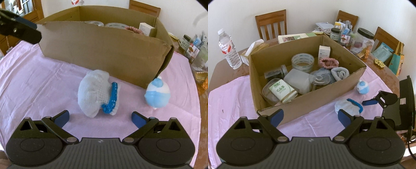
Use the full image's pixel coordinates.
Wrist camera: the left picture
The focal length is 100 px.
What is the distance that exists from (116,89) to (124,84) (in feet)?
0.149

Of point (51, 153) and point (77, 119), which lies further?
point (77, 119)

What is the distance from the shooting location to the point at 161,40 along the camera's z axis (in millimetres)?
94

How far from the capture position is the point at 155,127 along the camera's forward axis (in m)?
0.075

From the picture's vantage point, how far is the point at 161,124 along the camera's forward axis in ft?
0.250

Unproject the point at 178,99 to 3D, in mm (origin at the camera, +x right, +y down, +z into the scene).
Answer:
(175, 23, 166)

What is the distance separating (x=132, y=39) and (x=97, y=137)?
0.145 m

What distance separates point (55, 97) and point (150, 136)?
16.4cm

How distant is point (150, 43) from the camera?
105mm

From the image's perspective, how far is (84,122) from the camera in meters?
0.143

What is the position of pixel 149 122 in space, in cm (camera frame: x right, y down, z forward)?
(4.6, 3.2, 7.8)

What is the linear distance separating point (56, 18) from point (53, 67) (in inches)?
6.19

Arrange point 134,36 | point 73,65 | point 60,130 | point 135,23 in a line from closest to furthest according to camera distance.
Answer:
point 60,130 → point 134,36 → point 73,65 → point 135,23

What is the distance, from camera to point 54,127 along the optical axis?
67 mm

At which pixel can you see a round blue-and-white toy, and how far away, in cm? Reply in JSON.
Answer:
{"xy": [157, 95], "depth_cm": 12.8}

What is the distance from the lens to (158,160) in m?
0.032

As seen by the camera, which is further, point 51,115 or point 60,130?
point 51,115

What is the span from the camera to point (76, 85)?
0.181 meters
